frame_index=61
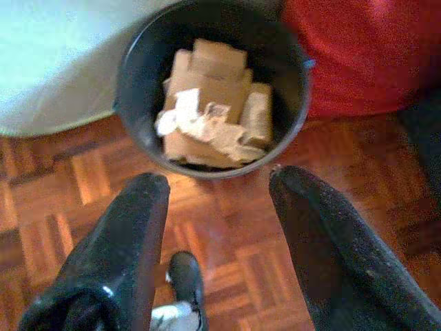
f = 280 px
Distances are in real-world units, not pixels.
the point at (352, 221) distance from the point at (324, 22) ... 43.9 centimetres
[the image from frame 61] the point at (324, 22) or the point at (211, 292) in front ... The point at (324, 22)
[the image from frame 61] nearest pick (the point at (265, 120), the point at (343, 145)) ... The point at (265, 120)
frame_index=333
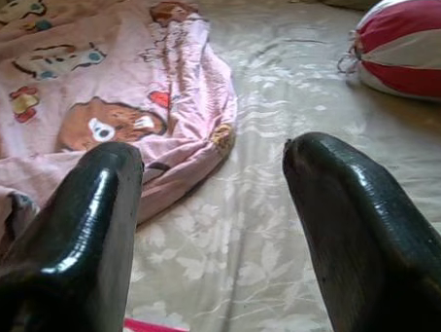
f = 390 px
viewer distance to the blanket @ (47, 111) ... 75.9 centimetres
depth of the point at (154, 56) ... 95.5 centimetres
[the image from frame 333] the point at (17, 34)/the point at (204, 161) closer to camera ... The point at (204, 161)
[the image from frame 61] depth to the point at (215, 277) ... 64.3 centimetres
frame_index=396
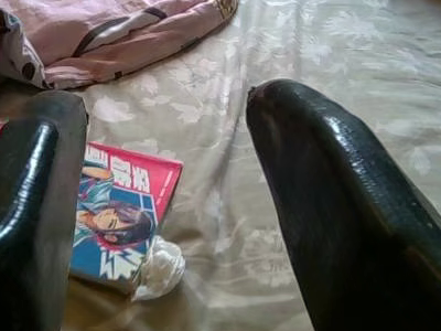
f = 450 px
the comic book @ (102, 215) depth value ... 38.3 centimetres
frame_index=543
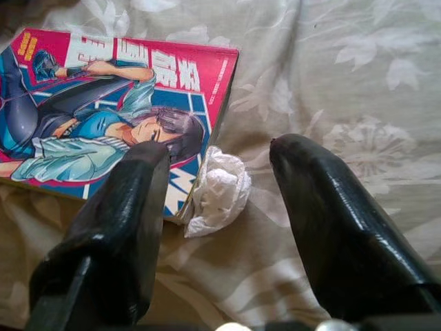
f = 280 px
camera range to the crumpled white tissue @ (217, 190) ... 16.2 centimetres
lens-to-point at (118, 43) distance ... 24.0 centimetres
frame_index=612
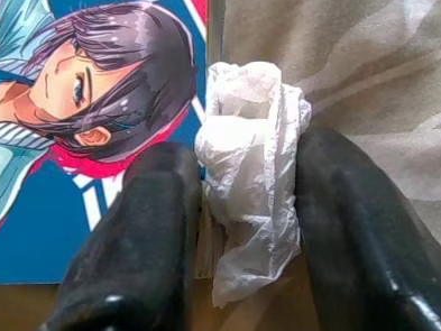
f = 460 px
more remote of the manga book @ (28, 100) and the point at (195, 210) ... The manga book @ (28, 100)
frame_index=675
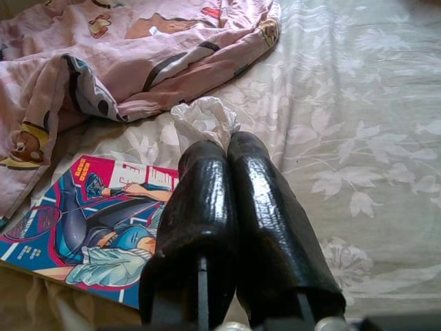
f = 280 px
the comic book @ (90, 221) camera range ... 27.6 centimetres
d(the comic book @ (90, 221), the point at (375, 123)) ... 35.3 centimetres
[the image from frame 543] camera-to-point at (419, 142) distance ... 17.8 centimetres
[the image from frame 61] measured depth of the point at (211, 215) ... 66.2 centimetres
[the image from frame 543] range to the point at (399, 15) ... 23.3 centimetres
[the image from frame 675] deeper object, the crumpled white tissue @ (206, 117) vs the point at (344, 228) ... The point at (344, 228)
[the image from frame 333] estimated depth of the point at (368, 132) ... 75.7 centimetres
